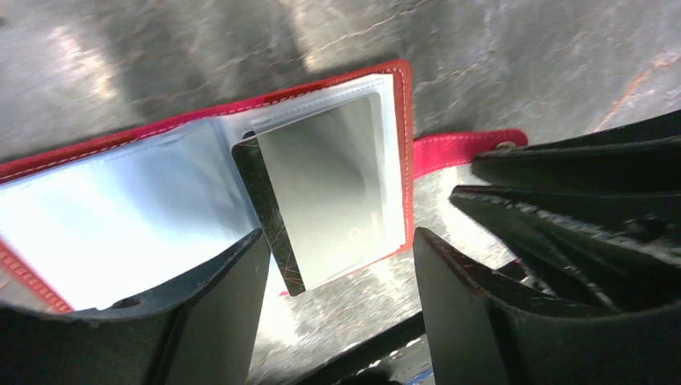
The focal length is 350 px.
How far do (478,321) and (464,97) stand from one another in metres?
0.110

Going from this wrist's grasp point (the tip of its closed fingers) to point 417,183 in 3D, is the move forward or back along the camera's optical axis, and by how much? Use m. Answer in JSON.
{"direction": "forward", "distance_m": 0.028}

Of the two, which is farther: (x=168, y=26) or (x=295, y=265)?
(x=295, y=265)

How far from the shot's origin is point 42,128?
105 mm

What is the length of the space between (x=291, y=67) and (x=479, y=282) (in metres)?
0.093

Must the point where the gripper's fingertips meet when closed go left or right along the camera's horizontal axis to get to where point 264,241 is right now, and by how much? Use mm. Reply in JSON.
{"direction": "left", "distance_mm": 31}

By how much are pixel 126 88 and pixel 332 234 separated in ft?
0.314

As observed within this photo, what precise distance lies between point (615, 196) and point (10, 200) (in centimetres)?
18.9

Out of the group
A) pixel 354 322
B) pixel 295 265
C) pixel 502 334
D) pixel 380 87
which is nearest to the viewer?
pixel 502 334

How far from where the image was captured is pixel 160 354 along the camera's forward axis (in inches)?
2.43

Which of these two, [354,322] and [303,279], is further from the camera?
[354,322]

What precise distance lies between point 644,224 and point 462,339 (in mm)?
60

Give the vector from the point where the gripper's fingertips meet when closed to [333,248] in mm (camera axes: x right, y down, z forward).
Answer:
(-4, 7, 15)

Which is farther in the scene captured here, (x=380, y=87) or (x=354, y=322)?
(x=354, y=322)

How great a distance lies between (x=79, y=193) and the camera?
11.5 centimetres

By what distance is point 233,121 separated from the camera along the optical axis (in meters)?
0.122

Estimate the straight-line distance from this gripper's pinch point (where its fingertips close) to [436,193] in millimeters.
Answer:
66

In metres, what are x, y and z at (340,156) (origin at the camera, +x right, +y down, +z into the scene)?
(-0.002, -0.015, 0.141)

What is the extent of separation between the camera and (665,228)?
93 mm

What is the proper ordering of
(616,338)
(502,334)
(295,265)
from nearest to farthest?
(616,338) → (502,334) → (295,265)

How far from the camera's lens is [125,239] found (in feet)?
0.421

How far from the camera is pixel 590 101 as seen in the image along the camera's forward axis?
0.193 metres

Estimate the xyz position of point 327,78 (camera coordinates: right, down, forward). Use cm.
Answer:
(-0.7, -4.3, 13.0)

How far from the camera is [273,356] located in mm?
212

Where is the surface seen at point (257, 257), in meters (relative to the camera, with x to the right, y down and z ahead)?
(-0.033, 0.023, 0.127)

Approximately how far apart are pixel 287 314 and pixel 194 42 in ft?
0.474

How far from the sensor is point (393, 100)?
0.140 m
